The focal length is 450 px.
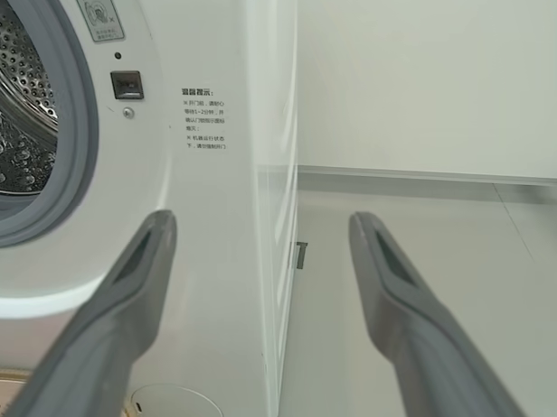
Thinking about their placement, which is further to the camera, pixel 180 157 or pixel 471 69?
pixel 471 69

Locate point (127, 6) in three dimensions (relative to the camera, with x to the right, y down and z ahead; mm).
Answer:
(-97, -129, 270)

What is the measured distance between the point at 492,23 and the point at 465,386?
86.8 cm

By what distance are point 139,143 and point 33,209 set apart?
127 millimetres

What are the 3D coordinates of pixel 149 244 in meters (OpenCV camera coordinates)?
(-0.026, 0.007, 0.089)

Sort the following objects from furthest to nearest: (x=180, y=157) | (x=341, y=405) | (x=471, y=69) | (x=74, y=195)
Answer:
(x=471, y=69)
(x=341, y=405)
(x=74, y=195)
(x=180, y=157)

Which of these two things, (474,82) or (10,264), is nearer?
(10,264)

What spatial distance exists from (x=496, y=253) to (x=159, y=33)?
792 mm

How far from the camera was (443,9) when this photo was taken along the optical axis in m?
0.778

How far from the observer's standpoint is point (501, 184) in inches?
41.87

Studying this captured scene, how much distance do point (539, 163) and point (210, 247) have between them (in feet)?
2.719

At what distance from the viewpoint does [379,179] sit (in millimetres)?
1089

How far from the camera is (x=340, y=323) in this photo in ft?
2.361

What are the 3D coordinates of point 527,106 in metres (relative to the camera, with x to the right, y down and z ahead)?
(0.469, -0.193, 0.865)

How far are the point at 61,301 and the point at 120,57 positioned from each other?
10.03 inches

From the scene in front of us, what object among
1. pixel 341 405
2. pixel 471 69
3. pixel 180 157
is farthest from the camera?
pixel 471 69

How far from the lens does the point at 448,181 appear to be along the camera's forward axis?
1080mm

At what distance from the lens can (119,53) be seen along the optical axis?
0.947 feet

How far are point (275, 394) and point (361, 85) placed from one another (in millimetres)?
603

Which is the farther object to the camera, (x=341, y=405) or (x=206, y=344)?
(x=341, y=405)

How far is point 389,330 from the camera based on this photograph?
81mm

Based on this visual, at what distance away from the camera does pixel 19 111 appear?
68.9cm

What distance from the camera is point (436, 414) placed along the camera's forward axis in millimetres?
64
